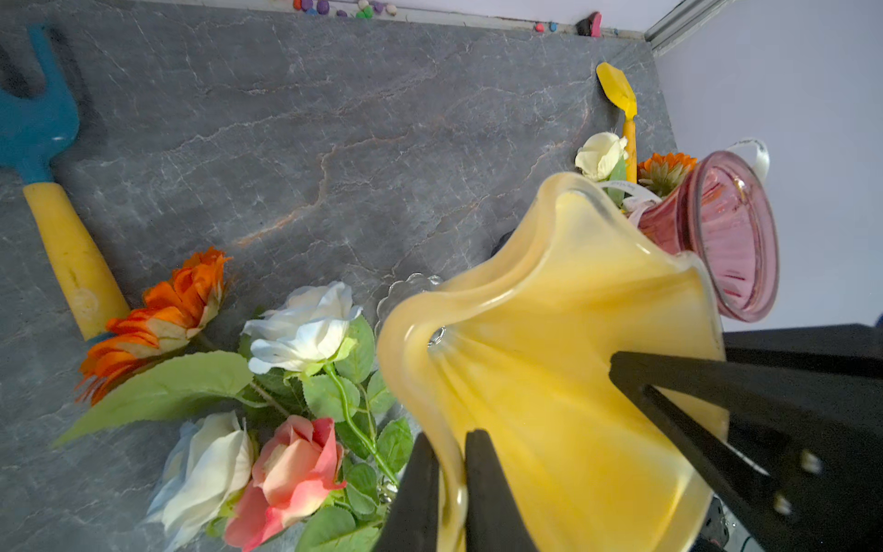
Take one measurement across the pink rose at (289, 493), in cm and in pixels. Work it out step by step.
Real span ≈ 5.2 cm
Edges: (259, 457), (307, 515)
Span in pixels = √((307 - 259)² + (515 - 457)²) = 75 px
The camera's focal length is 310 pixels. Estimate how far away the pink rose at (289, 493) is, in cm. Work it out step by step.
Distance = focal length × real span / span in pixels = 310 × 5.2 / 75 = 21.5 cm
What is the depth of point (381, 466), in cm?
26.6
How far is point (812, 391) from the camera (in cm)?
8.0
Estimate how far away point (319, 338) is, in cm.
21.9
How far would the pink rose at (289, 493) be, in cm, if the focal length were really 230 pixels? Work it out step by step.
Distance = focal length × real span / span in pixels = 230 × 5.2 / 75 = 15.9 cm
